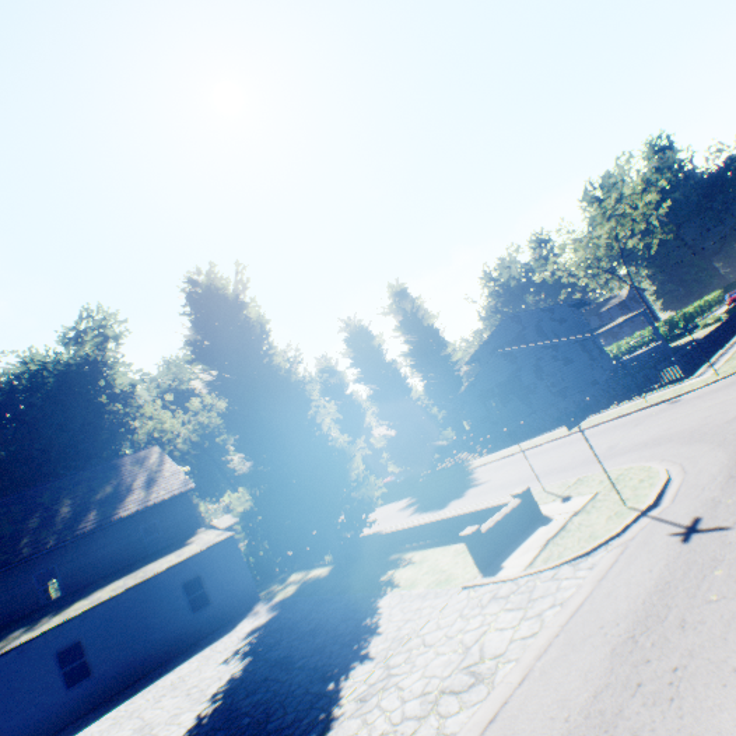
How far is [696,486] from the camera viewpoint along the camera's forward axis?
10.1 metres

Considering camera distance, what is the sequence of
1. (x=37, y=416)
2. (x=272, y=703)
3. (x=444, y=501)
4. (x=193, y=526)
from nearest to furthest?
(x=272, y=703) < (x=444, y=501) < (x=193, y=526) < (x=37, y=416)

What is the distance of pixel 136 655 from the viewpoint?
18.7 meters

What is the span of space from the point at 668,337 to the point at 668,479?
4889cm

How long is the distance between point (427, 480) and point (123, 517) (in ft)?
70.2

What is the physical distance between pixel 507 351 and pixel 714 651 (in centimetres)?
3132

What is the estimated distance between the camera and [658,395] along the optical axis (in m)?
22.5

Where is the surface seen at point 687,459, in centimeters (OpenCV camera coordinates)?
(837, 242, 1188)

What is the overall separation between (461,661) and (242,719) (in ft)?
18.0

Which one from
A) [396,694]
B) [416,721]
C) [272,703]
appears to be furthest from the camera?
[272,703]

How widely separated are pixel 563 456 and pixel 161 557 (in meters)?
20.2

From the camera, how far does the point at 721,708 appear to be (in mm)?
4540

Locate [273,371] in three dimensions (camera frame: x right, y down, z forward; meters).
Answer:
(-4.25, 0.18, 20.00)

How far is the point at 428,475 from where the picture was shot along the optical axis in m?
38.8

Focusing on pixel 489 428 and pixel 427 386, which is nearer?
pixel 489 428

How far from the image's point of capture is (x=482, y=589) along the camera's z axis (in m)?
10.2

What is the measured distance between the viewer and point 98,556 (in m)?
23.5

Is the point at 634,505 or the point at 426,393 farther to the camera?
the point at 426,393

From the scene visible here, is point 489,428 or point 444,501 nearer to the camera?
point 444,501

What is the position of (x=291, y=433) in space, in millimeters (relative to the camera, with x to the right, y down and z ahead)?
(-3493, 2994, 20383)

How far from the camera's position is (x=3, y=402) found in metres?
35.2

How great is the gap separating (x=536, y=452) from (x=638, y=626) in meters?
18.8

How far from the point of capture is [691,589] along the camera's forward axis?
6.58 meters
